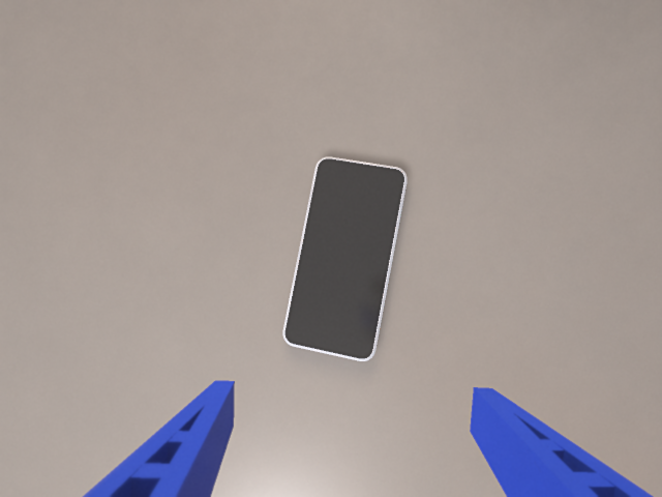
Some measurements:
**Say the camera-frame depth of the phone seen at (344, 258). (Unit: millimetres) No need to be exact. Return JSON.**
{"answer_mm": 328}

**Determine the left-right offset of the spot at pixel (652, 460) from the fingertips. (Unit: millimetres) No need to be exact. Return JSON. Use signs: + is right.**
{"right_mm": 213}

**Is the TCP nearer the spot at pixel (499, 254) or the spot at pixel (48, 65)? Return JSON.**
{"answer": "spot at pixel (499, 254)"}

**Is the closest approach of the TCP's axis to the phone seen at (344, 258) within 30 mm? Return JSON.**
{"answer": true}

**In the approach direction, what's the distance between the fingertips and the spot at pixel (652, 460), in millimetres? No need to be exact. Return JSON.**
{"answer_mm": 175}

